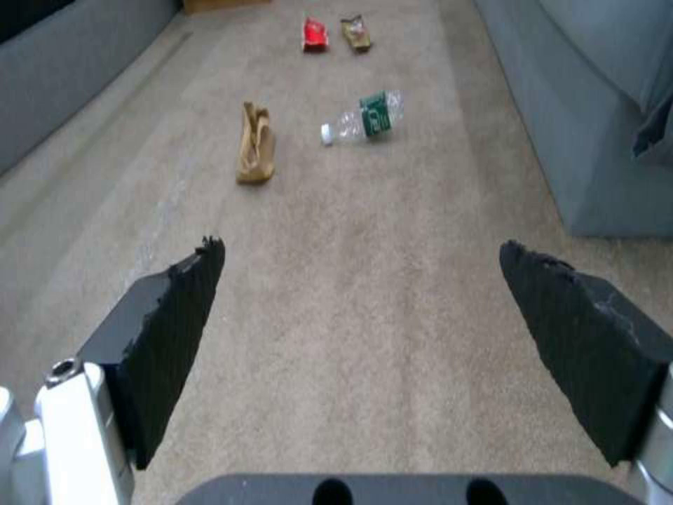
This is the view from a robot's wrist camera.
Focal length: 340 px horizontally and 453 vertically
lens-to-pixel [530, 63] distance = 647 millimeters
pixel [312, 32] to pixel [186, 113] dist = 424 millimeters
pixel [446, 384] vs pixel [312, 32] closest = pixel [446, 384]
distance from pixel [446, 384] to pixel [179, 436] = 328 millimeters
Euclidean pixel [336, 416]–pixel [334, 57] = 858 millimeters
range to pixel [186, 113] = 944 millimeters
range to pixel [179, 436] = 415 millimeters
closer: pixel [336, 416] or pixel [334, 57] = pixel [336, 416]
